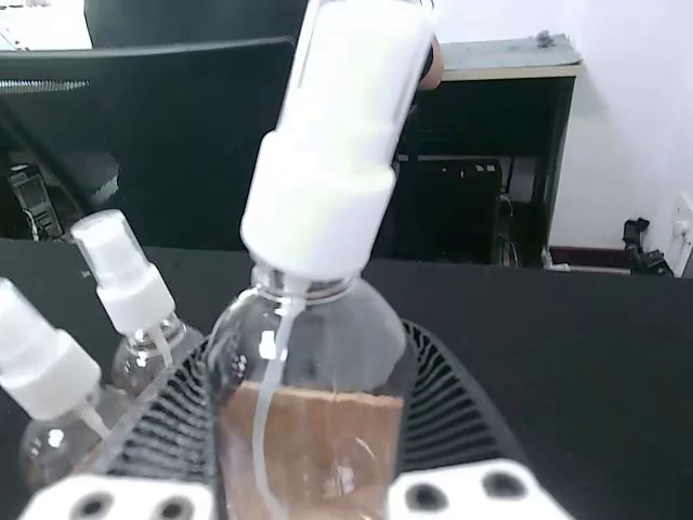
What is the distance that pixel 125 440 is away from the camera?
0.087m

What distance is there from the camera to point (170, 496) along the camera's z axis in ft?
0.249

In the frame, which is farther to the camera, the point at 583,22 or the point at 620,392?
the point at 583,22

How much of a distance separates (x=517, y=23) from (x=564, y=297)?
1.255 m

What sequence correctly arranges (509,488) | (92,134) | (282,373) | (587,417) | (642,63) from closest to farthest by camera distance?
(509,488), (282,373), (587,417), (92,134), (642,63)

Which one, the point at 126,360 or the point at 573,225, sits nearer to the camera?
the point at 126,360

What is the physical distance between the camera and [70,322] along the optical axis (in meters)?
0.359

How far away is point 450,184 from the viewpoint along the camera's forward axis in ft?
4.530

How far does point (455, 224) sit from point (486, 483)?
4.614 feet

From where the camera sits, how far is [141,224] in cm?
66.5

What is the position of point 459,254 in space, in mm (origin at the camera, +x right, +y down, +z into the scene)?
(364, -4, 1488)

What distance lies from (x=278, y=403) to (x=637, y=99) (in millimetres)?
1485

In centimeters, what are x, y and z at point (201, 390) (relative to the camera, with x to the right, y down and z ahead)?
(-2.9, 2.8, 10.4)

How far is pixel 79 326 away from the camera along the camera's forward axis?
13.88 inches

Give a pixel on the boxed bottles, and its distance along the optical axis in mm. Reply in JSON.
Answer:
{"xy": [131, 309], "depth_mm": 176}

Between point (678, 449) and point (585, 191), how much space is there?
1.370 m

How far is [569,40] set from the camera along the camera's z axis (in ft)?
4.235

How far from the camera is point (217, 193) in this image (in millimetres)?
616
